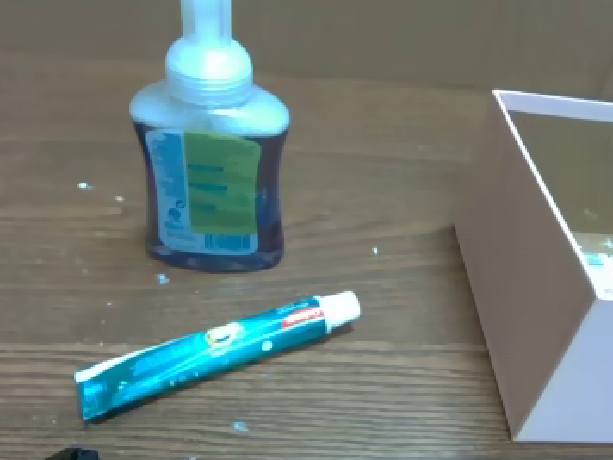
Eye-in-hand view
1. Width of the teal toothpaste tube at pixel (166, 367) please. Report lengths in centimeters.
2.2 centimeters
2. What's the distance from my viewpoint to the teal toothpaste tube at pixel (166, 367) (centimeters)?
27.0 centimeters
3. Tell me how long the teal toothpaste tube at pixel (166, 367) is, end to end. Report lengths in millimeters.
146 millimeters
